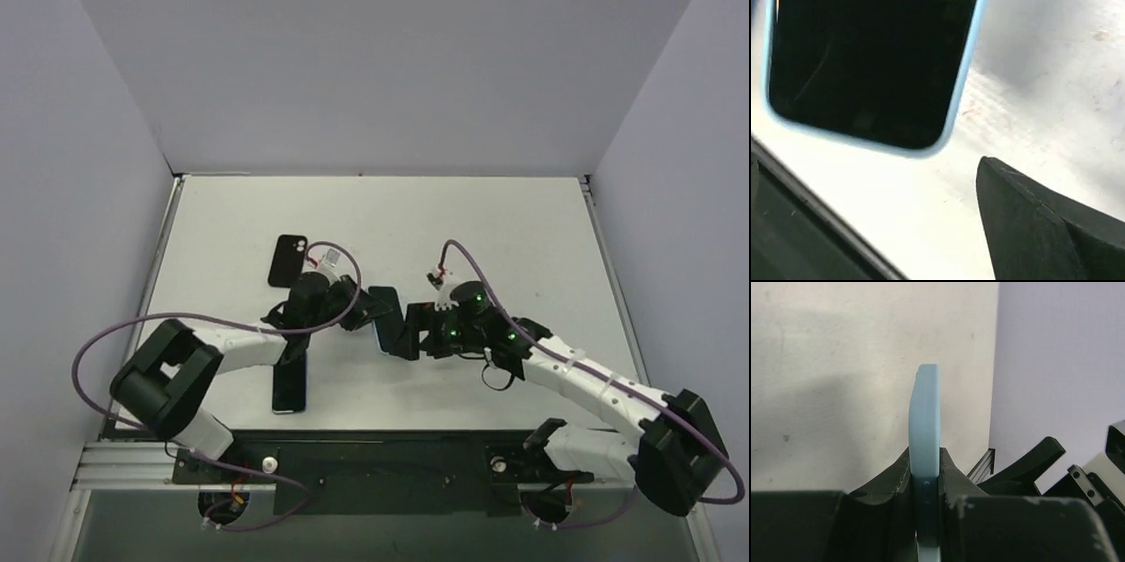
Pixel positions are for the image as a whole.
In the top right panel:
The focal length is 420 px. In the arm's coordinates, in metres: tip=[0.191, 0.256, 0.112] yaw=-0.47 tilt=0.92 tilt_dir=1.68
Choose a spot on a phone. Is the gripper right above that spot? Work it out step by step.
Phone: at (878, 5)
Spot straight below the gripper: (889, 155)
Gap right in the picture ≈ 0.000 m
Gap up in the picture ≈ 0.055 m
Picture right, in the arm's axes = (cos(yaw), sin(yaw)) = (cos(-0.47), sin(-0.47)) = (0.892, -0.453)
Picture up, in the arm's axes = (-sin(yaw), cos(yaw)) = (0.453, 0.892)
Move = gap right × picture right + gap up × picture up = 0.000 × (0.892, -0.453) + 0.055 × (0.453, 0.892) = (0.025, 0.049) m
Goal = tip + move = (0.191, 0.256) + (0.025, 0.049) = (0.216, 0.305) m
Distance to move = √(0.025² + 0.049²) = 0.055 m
Lined up (within 0.02 m)? 0.055 ≥ 0.02, so no
